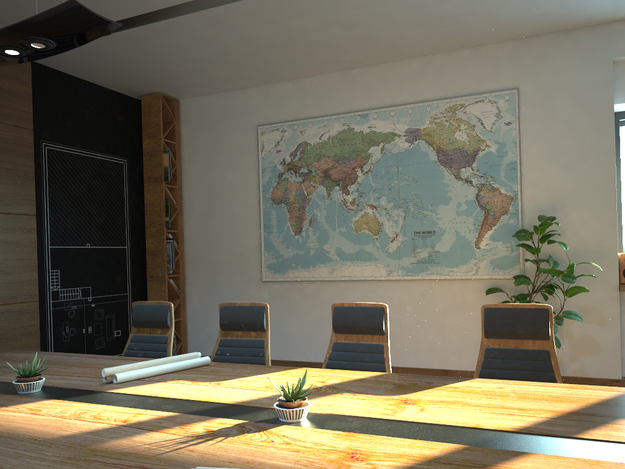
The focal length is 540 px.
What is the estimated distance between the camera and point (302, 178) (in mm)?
6886

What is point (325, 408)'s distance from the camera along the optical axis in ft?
7.42

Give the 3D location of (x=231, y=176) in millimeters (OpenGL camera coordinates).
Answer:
(-1106, 1130, -7340)

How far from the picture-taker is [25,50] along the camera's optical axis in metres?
2.77

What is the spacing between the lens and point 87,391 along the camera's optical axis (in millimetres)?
2719

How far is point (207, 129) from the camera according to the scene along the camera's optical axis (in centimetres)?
748

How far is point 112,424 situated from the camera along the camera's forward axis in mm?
2127

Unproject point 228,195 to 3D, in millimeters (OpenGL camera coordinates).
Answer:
(-1142, 876, -7361)

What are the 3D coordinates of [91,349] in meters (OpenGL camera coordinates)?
(-2.73, -1.12, -6.70)

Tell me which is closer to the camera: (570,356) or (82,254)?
(570,356)

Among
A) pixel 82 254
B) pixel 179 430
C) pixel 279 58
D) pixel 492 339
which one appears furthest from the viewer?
pixel 82 254

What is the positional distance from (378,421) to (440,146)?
15.4 ft

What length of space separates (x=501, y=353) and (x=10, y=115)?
17.6ft

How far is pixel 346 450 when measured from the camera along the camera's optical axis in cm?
176

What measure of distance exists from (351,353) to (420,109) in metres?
3.74

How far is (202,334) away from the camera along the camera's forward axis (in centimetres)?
757

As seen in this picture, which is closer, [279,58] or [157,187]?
[279,58]

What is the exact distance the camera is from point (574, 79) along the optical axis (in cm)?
562

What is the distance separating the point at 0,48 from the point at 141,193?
4.95 metres

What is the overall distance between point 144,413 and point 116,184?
548 cm

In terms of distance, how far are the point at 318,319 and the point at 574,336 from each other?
2915 mm

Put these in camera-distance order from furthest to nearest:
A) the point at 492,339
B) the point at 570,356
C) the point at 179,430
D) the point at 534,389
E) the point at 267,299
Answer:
1. the point at 267,299
2. the point at 570,356
3. the point at 492,339
4. the point at 534,389
5. the point at 179,430
